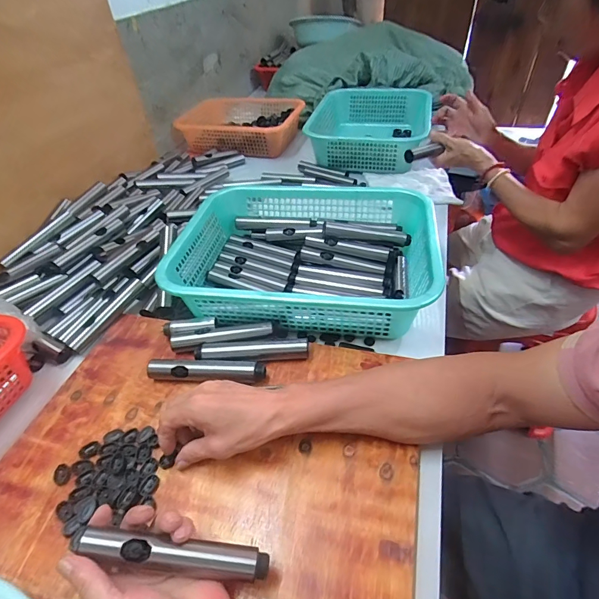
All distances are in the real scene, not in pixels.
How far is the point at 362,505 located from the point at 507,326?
0.633 m

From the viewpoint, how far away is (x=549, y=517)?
47.2 cm

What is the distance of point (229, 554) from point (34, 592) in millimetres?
186

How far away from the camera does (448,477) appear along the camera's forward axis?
528mm

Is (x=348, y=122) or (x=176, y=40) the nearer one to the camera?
(x=176, y=40)

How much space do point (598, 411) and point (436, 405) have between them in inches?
5.17

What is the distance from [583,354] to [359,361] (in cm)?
24.5

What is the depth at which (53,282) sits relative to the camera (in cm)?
61.9

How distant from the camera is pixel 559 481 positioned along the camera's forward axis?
3.223 ft

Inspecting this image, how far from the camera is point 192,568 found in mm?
306

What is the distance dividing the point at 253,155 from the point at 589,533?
3.384 ft

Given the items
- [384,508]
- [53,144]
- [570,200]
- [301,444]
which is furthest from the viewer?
[53,144]

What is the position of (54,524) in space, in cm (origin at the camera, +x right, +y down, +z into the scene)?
(-24.4, 22.5, 37.7)

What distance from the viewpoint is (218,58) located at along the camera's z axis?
123.6cm

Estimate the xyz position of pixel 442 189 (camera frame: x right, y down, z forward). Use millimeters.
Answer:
(318, -246, 845)

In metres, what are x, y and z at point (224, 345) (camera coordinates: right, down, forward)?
(-0.101, 0.061, 0.509)

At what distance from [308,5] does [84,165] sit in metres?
1.621

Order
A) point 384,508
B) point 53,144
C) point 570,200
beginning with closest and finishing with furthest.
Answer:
point 384,508
point 570,200
point 53,144

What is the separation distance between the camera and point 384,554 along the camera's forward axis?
0.340 m

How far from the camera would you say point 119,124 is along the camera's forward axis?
87.9cm

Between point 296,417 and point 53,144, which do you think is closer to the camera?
point 296,417

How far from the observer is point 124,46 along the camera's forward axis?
87.4 cm

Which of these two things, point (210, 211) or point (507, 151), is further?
point (507, 151)
